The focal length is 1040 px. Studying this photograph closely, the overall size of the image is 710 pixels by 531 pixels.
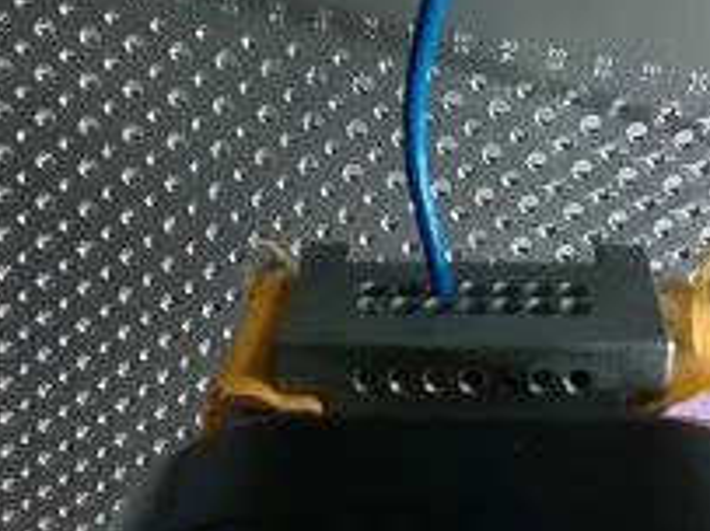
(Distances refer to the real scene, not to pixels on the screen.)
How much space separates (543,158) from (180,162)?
16.5 centimetres

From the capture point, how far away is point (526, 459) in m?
0.083

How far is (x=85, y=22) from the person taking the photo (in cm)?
47.0

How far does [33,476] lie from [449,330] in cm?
49.8

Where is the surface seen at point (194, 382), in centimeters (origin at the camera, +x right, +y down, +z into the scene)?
(-7.8, 5.8, 52.8)

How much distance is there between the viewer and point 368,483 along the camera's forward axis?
0.083 metres

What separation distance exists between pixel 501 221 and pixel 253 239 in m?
0.116

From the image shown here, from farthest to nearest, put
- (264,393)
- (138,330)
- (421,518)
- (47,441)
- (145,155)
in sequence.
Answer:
1. (47,441)
2. (138,330)
3. (145,155)
4. (264,393)
5. (421,518)

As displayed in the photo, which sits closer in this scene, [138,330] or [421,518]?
[421,518]

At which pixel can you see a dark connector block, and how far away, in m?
(466,323), 0.117 m

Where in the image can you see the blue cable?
(421, 110)

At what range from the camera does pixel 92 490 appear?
1.859ft

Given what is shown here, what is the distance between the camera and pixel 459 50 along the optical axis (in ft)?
1.441

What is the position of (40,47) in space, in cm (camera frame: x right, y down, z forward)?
(-13.7, -9.6, 47.8)

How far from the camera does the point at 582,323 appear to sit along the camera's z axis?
11.5 centimetres

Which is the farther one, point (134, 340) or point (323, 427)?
point (134, 340)

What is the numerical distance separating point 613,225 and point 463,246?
6.8cm

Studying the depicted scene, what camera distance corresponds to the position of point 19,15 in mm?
475

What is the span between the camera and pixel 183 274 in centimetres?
50.7
